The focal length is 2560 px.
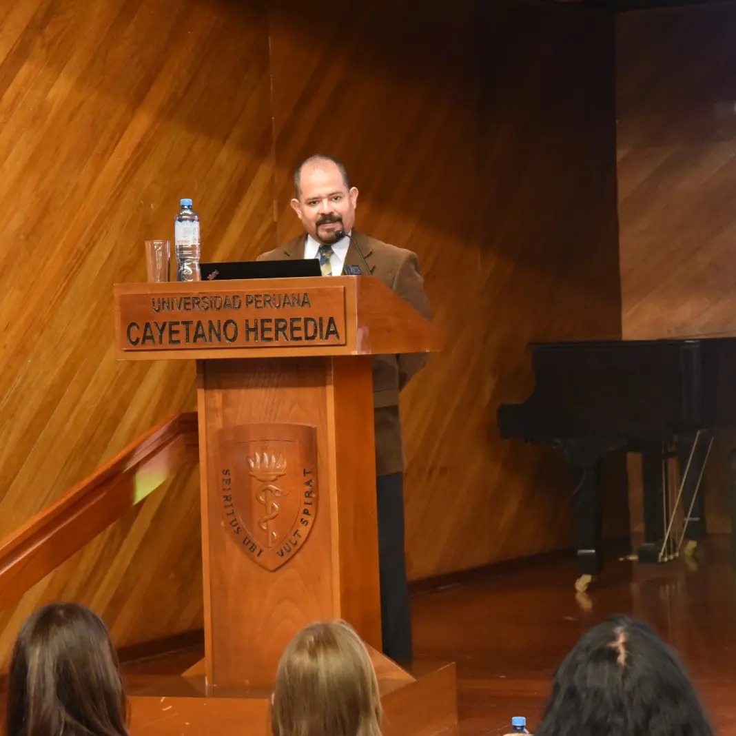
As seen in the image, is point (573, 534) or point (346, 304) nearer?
point (346, 304)

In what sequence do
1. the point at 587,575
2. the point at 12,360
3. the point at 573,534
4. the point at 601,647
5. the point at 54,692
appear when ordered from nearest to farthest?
1. the point at 601,647
2. the point at 54,692
3. the point at 12,360
4. the point at 587,575
5. the point at 573,534

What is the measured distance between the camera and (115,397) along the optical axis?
954cm

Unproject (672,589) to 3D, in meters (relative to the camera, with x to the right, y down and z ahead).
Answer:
(1.34, 0.97, 11.25)

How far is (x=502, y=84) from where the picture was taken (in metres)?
12.8

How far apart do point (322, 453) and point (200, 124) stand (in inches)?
149

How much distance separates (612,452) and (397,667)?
6.12m

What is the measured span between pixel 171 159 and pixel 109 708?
19.6ft

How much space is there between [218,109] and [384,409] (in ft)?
10.3

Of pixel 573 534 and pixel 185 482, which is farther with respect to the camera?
pixel 573 534

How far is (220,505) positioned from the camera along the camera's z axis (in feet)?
22.0

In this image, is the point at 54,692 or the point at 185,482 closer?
the point at 54,692

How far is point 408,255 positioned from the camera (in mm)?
7358

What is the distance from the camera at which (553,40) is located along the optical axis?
13299 mm

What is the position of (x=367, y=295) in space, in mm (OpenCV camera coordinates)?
(-1, -180, 6353)

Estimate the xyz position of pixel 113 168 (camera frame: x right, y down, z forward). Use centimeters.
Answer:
(-94, -74, 949)

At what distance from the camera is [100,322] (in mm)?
9430

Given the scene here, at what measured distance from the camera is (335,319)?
6269 millimetres

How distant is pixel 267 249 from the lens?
34.8 feet

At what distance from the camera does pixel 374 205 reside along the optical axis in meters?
11.5

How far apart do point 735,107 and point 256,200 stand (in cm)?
413

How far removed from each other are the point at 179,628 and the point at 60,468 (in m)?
1.12

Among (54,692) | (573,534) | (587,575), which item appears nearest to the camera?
(54,692)
